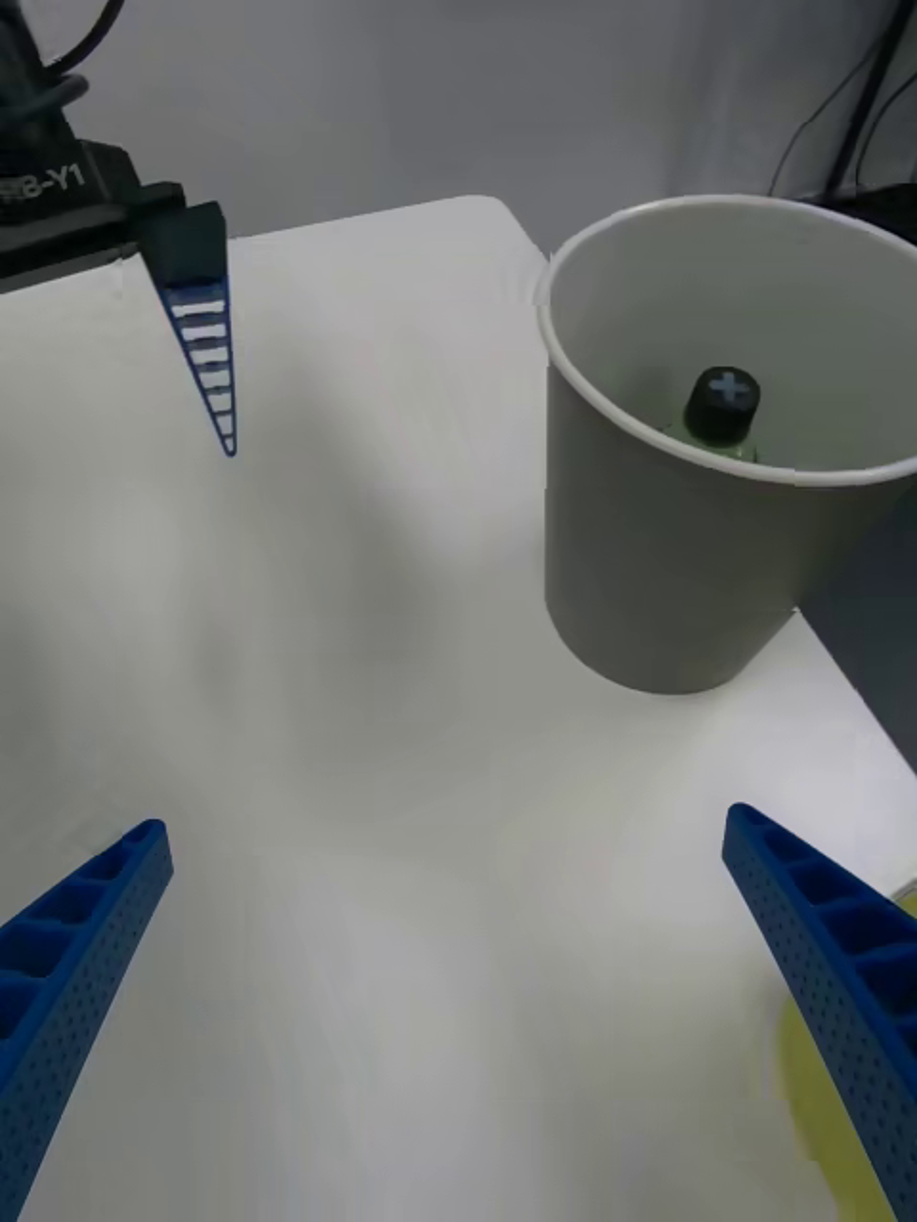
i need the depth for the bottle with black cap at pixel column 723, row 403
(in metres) 0.340
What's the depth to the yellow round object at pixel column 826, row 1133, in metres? 0.349
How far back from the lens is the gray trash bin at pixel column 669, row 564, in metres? 0.367
